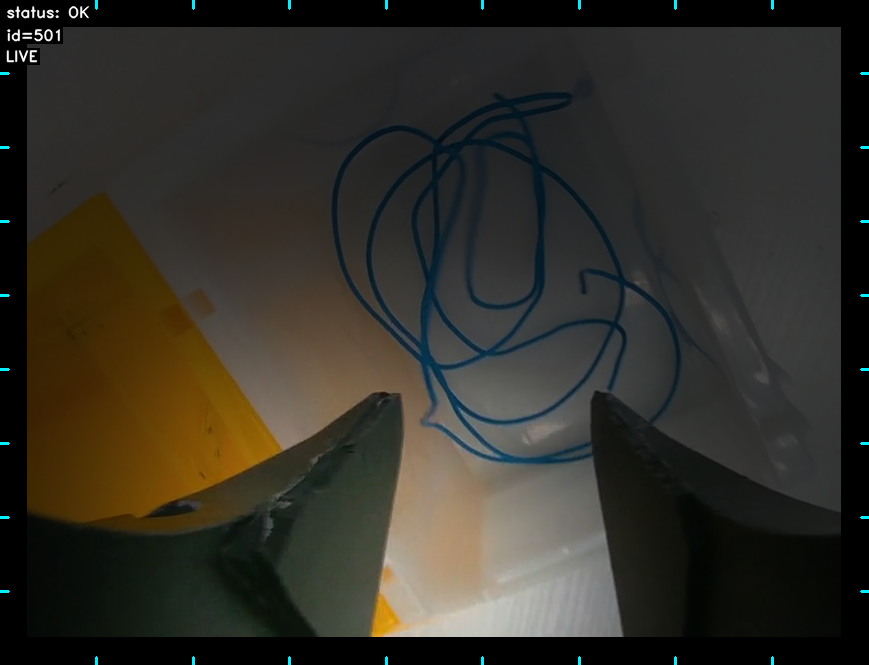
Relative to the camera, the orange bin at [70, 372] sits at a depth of 21.5 cm.
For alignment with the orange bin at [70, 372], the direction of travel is left.
